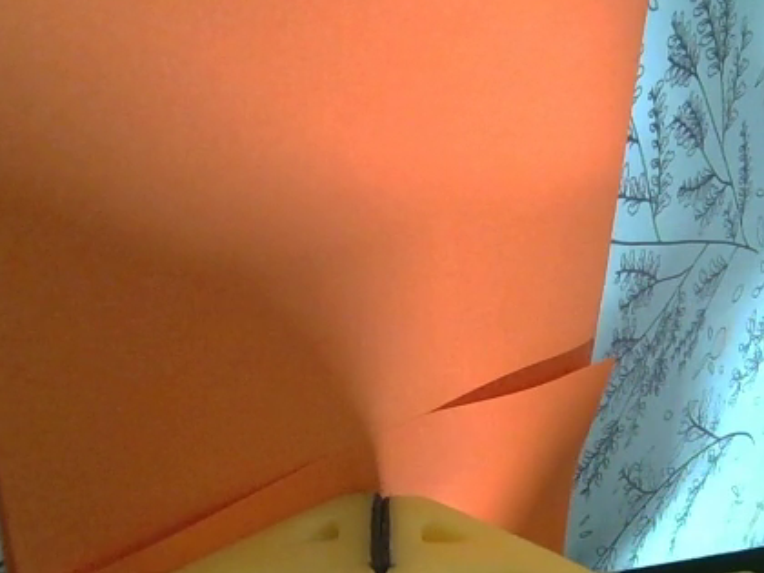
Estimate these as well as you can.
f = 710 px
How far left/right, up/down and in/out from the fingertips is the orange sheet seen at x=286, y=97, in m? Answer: 0.009 meters to the left; 0.057 meters up; 0.000 meters back.
